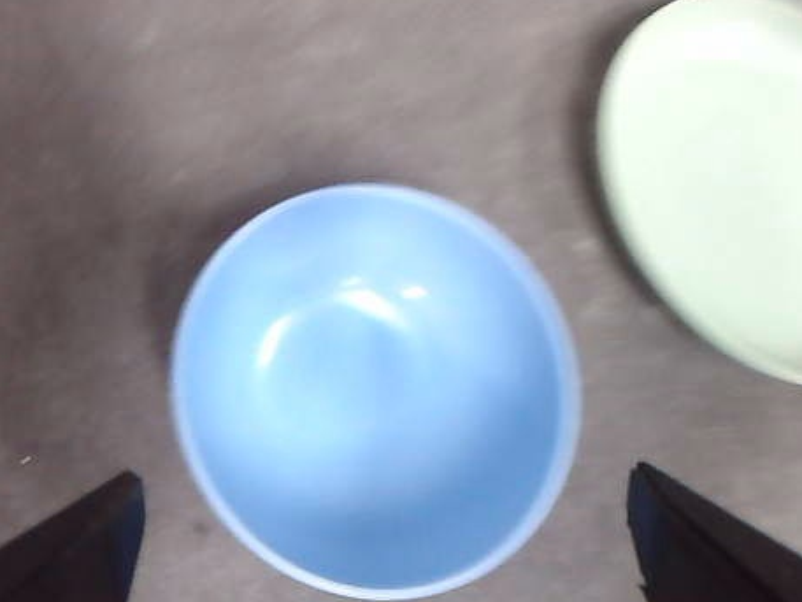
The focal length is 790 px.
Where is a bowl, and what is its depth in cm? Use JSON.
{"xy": [376, 387], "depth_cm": 30.8}
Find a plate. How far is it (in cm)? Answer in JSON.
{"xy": [778, 181], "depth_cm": 39.9}
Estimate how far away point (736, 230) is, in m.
0.39
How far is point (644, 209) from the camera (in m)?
0.37
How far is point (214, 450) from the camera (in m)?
0.25
